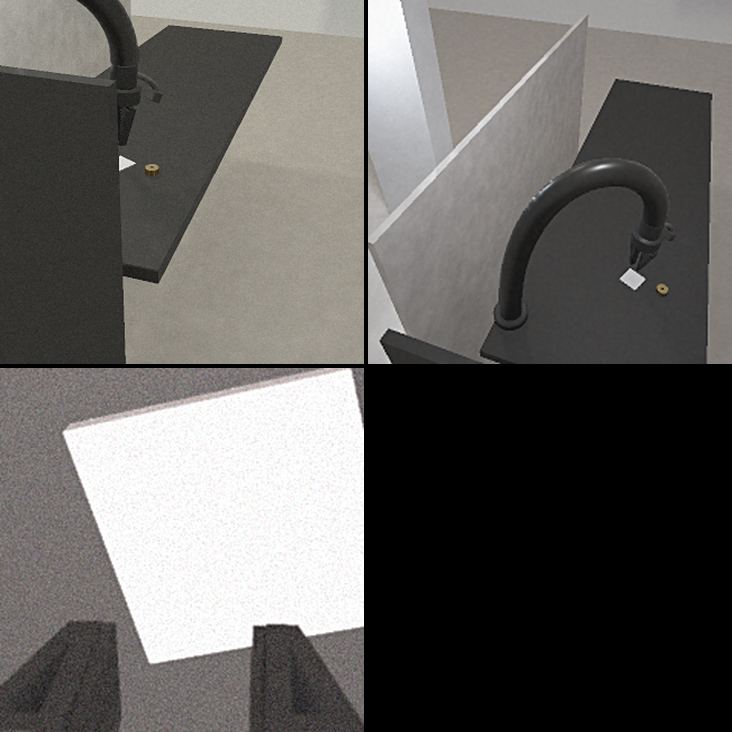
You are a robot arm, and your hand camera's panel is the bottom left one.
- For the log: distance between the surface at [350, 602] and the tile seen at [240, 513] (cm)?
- 3 centimetres
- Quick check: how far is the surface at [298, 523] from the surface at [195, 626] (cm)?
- 3 centimetres
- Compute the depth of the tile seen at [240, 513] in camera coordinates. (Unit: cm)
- 16 centimetres
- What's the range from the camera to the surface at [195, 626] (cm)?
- 17 centimetres
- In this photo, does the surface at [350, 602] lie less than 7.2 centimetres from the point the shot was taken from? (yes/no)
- no
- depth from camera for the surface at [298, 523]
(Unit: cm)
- 16 centimetres
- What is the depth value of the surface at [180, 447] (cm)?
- 16 centimetres
